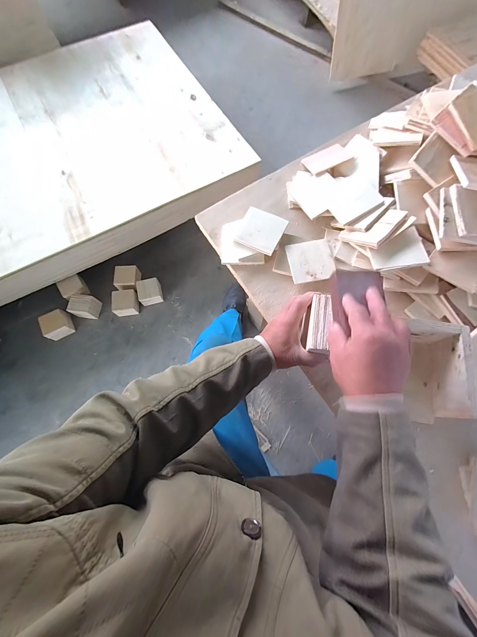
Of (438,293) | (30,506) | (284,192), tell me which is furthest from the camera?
(284,192)

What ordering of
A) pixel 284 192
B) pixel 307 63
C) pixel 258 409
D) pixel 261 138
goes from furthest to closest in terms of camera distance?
pixel 307 63, pixel 261 138, pixel 258 409, pixel 284 192

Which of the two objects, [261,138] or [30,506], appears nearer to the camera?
[30,506]

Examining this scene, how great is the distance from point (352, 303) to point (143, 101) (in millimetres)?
1654

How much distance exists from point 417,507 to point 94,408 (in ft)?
1.25

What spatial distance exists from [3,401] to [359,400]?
139.6cm

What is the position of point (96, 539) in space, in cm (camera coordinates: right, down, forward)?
(-11.0, 17.1, 20.2)

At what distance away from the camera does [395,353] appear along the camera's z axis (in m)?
0.32

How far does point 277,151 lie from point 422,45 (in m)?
1.23

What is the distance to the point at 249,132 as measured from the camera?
1456 millimetres

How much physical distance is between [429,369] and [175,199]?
1.12 metres

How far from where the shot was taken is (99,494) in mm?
254

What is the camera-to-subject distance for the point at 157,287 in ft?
3.94

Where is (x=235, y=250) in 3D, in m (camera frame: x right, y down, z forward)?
(-0.007, -0.147, 0.566)

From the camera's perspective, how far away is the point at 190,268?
1.27 metres

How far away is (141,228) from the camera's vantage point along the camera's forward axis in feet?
3.90

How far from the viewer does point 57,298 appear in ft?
4.03

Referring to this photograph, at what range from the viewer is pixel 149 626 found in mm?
164

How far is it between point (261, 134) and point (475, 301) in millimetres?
1415

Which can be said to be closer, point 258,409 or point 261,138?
point 258,409

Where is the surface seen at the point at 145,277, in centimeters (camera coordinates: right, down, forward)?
(-45.0, -19.6, 125.9)

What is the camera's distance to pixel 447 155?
49.7 centimetres

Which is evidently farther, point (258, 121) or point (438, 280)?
point (258, 121)
